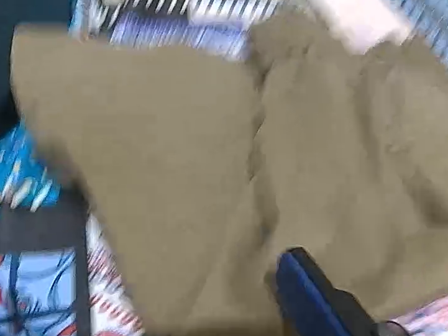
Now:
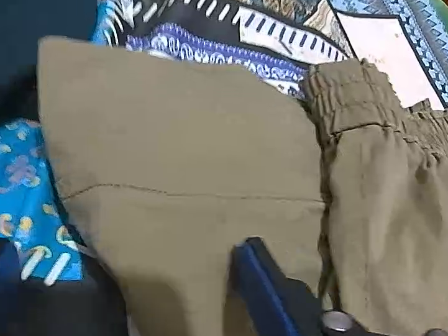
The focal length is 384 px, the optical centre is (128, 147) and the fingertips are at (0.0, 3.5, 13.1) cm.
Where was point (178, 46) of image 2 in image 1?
[133, 39]
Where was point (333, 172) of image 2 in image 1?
[263, 102]
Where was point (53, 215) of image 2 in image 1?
[37, 164]
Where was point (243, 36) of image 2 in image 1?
[192, 19]
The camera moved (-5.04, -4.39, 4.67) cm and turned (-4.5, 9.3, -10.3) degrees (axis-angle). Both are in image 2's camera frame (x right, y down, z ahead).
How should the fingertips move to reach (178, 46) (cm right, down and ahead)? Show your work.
Same point in image 1: (133, 39)
Lens distortion: small
Corrected for the turn = (133, 39) rotated by (4.5, -9.3, 10.3) degrees = (93, 2)
Parallax in x = 93 − 178 = -85 px
Pixels from centre = 93 − 128 = -35 px
Depth = (focal length × move right − pixels from centre × move ahead) / parallax = (384 × (-5.04) − (-35) × 4.67) / (-85) = (-1935.36 − (-163.45)) / (-85) = -1771.91 / (-85) = 20.8 cm
Right of the camera = (x − centre x) × depth / focal length = (178 − 128) × 20.8 / 384 = 2.7 cm
Down from the camera = (y − centre y) × depth / focal length = (46 − 147) × 20.8 / 384 = -5.5 cm
Offset = (right, down, depth) − fingertips = (2.7, -5.5, 20.8) − (0.0, 3.5, 13.1) = (2.7, -9.0, 7.7) cm
Would closing now pinch that exact spot? no
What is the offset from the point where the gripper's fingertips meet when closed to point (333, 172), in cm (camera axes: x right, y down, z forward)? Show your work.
Same point in image 1: (263, 102)
Lens distortion: too large to triangulate
Depth ≈ 14.9 cm
Right of the camera ≈ 8.9 cm
Down from the camera ≈ 1.1 cm
Offset = (right, down, depth) − fingertips = (8.9, 1.1, 14.9) − (0.0, 3.5, 13.1) = (8.9, -2.4, 1.8) cm
Would closing now pinch that exact spot? no
